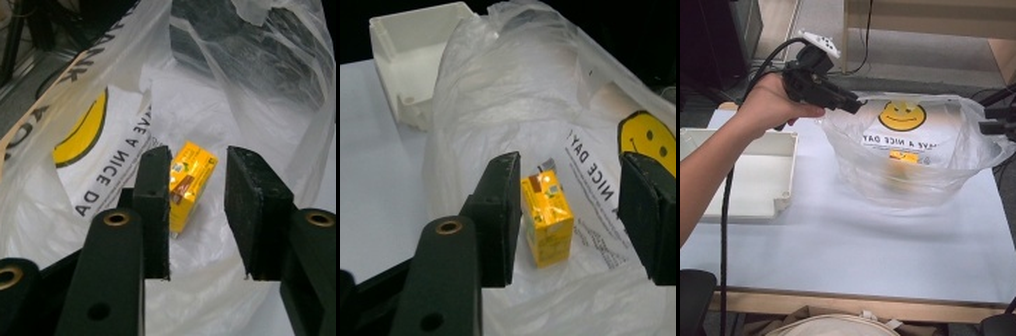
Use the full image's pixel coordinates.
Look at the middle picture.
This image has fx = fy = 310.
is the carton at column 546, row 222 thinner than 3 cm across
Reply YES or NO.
NO.
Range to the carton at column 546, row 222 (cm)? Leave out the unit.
29.6
